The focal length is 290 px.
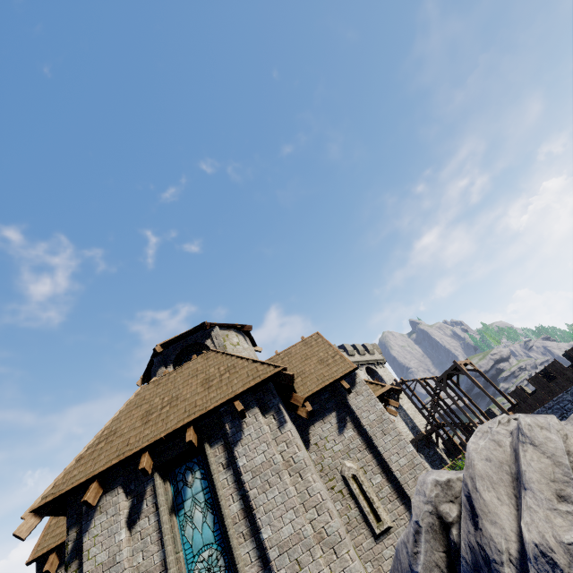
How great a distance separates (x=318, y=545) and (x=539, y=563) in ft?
13.0

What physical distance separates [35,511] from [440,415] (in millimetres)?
33529

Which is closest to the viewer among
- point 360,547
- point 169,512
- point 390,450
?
point 169,512

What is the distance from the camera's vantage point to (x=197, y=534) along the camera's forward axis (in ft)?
21.8

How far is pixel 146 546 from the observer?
6520 millimetres

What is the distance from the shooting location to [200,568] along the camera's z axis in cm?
625

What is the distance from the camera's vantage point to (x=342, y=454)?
9.54m

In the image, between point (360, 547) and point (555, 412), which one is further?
point (555, 412)

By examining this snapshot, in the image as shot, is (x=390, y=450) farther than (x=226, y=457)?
Yes

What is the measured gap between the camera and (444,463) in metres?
31.7

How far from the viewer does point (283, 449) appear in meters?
7.24

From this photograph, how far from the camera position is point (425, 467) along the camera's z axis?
8.76 metres

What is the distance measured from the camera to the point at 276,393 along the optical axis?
28.7 feet

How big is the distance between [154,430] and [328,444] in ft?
18.4

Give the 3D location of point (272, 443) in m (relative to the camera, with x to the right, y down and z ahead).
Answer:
(-0.35, 3.96, 7.22)

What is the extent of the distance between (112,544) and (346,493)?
6307 mm

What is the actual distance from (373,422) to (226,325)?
27.7 ft

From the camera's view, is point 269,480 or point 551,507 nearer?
point 551,507

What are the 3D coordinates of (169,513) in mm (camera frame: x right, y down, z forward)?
(-2816, 5471, 6906)

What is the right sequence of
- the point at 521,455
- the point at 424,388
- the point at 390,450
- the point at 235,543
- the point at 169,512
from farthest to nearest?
the point at 424,388 > the point at 390,450 > the point at 169,512 > the point at 235,543 > the point at 521,455

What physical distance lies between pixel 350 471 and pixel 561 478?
620 centimetres

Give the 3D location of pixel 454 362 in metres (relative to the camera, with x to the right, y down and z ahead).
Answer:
(17.40, 7.84, 29.69)

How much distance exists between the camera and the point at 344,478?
29.8ft
